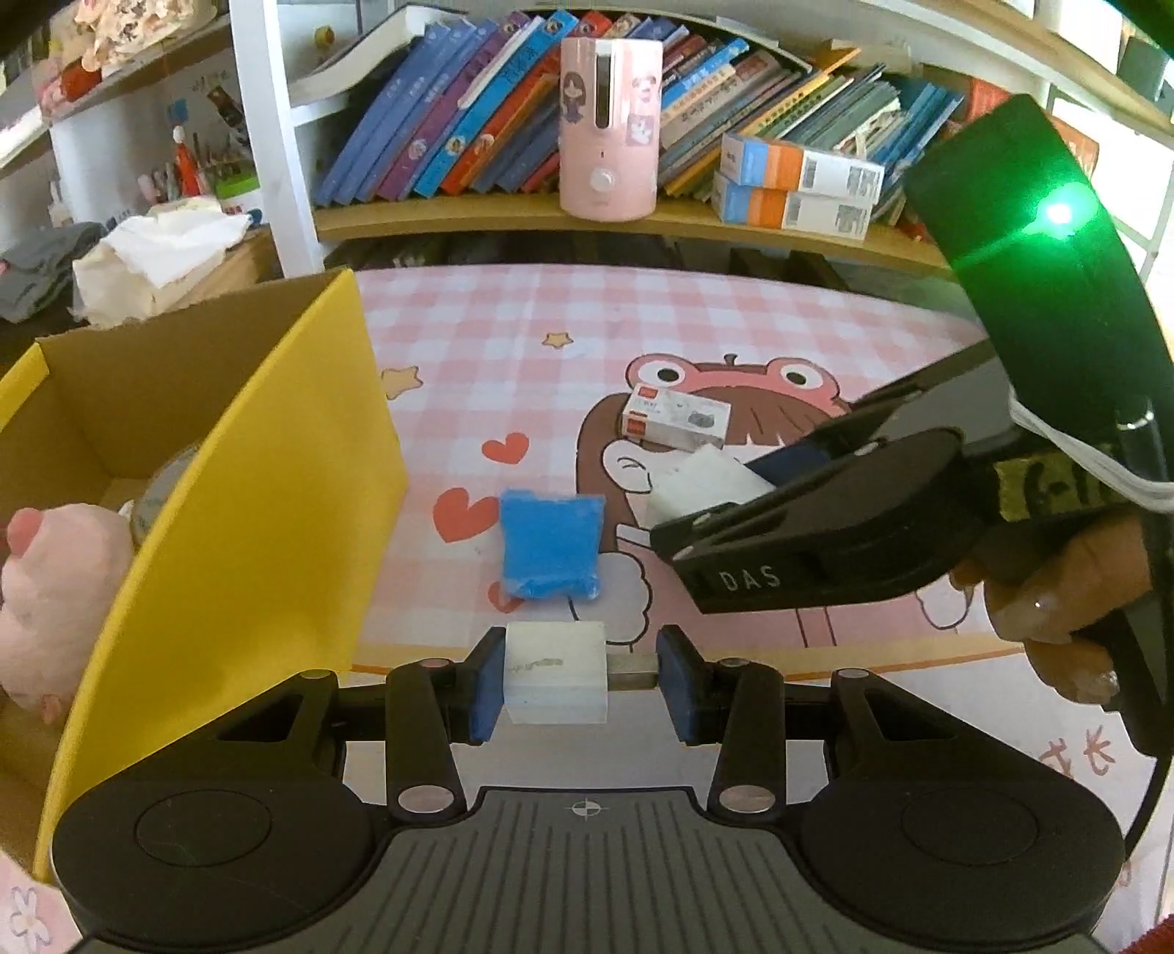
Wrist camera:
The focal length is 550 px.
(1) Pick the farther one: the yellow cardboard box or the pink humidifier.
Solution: the pink humidifier
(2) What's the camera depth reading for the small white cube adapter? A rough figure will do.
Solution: approx. 14 cm
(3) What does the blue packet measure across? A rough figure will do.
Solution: approx. 4 cm
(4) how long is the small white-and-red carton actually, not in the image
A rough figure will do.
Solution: approx. 6 cm
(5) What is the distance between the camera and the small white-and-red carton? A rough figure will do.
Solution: approx. 28 cm
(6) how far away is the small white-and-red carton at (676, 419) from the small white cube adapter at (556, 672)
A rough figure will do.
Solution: approx. 18 cm
